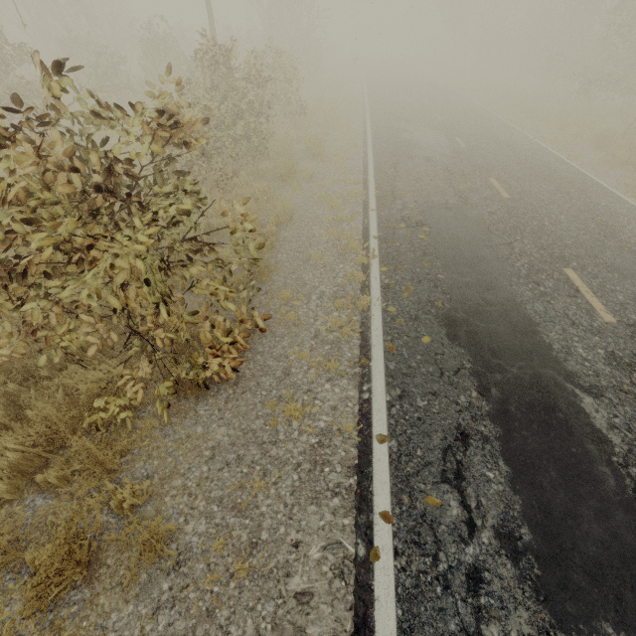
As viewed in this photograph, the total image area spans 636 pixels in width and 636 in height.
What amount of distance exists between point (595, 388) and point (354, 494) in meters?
3.38

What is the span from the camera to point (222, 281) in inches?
121

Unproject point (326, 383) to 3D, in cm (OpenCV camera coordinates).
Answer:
(12, 89, 435)

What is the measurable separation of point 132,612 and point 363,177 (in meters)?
10.8

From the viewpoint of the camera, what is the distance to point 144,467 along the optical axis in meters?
3.49

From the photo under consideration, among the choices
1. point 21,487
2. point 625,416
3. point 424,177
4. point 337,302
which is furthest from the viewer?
point 424,177

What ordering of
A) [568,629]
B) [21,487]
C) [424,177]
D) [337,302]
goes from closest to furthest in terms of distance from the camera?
[568,629]
[21,487]
[337,302]
[424,177]

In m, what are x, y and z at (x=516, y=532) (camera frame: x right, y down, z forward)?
(1.81, 1.96, 2.91)

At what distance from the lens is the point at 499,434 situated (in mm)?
3604

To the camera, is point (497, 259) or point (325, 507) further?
point (497, 259)

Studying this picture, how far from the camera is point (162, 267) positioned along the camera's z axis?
3.15m

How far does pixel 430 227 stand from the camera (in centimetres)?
738

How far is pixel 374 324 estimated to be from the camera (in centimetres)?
502

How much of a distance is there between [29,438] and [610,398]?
6674 millimetres

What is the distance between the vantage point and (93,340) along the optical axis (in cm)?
336

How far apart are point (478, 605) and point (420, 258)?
5.24m

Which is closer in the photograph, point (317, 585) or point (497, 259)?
point (317, 585)

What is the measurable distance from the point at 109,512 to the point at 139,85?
20084mm

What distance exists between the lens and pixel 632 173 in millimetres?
11266

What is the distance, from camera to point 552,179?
9914 millimetres

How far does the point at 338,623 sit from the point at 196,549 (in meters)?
1.39

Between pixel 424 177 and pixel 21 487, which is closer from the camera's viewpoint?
pixel 21 487

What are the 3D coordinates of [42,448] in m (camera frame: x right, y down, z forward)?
(-3.17, 1.50, 3.66)
